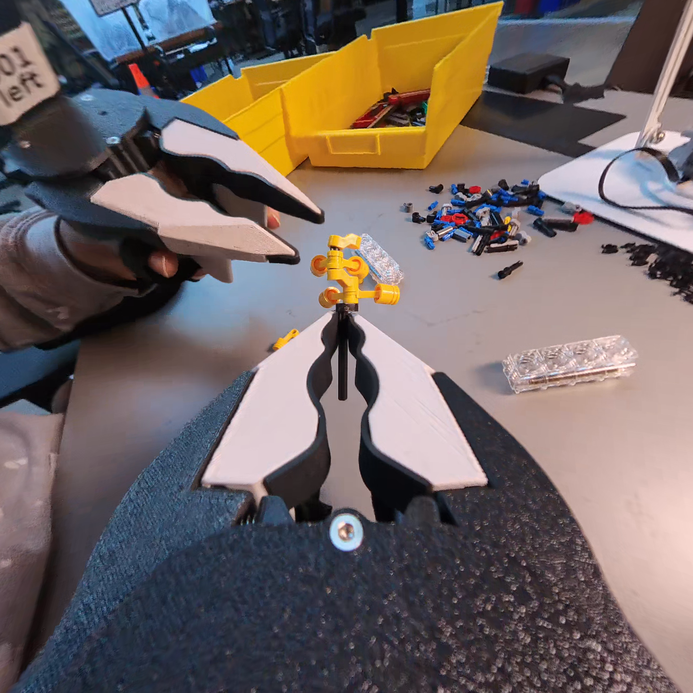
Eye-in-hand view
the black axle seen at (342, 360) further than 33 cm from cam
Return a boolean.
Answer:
False
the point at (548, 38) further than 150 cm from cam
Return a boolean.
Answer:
True
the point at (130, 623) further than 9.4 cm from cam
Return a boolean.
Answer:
False
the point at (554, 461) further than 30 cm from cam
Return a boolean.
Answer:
False
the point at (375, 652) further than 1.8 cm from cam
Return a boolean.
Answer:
True
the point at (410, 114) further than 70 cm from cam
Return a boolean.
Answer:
False
